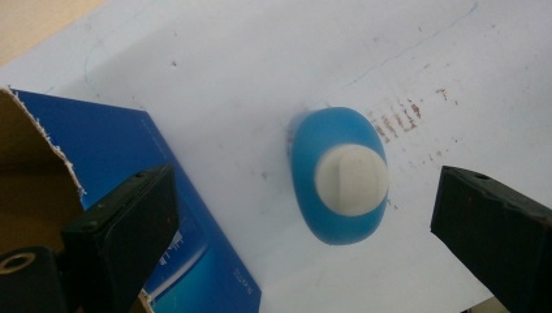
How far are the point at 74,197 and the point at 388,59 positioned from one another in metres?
0.37

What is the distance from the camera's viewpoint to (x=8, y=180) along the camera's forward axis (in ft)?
0.74

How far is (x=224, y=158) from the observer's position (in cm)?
31.5

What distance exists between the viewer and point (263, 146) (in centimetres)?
31.5

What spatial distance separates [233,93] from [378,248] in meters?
0.25

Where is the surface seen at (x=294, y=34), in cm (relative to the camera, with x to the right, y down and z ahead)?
(2.0, -13.3, 30.7)

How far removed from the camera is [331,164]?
0.404 feet

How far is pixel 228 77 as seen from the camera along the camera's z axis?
0.31 metres

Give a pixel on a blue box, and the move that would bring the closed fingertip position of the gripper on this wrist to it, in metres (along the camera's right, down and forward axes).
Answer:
(98, 137), offset (-0.137, -0.022, 0.088)

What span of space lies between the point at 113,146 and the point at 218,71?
0.460ft

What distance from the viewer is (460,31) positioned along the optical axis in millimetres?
325

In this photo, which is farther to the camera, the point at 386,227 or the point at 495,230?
the point at 386,227

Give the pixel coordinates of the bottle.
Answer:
(333, 215)

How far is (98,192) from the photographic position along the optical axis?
0.556 ft

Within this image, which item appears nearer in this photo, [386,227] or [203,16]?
[203,16]

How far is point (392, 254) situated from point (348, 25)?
10.73 inches

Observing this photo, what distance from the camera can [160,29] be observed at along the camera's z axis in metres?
0.30

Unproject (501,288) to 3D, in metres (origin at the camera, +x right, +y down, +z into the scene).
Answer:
(0.057, 0.034, 0.072)

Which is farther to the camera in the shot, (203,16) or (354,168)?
(203,16)
